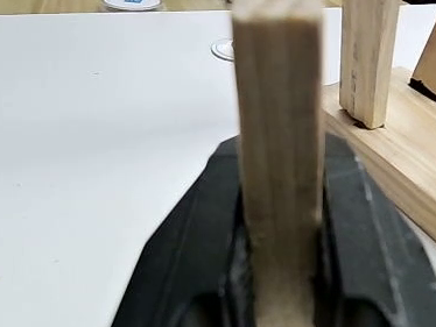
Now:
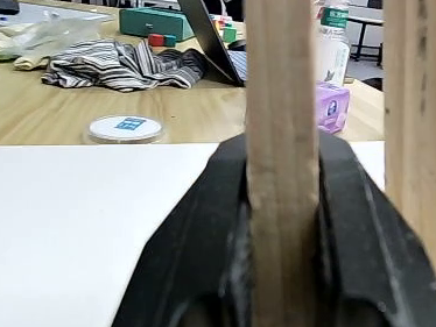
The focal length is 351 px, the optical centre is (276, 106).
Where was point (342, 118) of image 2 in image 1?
out of view
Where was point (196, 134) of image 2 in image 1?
[187, 6]
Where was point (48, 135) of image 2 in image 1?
[72, 9]
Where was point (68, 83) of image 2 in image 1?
out of view
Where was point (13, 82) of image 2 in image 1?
out of view
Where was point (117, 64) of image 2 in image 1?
out of view
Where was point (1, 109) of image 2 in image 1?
out of view
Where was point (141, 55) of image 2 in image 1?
out of view
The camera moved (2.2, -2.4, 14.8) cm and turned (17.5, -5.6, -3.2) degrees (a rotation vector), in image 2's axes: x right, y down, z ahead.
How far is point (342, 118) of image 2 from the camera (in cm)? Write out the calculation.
Match in image 1: out of view, so can't triangulate
Depth by eye ≈ 52.4 cm
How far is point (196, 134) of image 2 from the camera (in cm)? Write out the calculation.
Match in image 1: (187, 6)
Lens distortion: small
With the camera's turn undone = (187, 6) rotated by (-17.5, 5.6, 3.2) degrees = (228, 113)
Shift in x = 228 − 196 = 32 px
Pixels from centre = 228 − 276 = -48 px
Depth = (focal length × move right − pixels from centre × move ahead) ÷ shift = (351 × 2.2 − (-48) × 14.8) ÷ 32 = (772.2 − (-710.4)) ÷ 32 = 1482.6 ÷ 32 = 46.3 cm
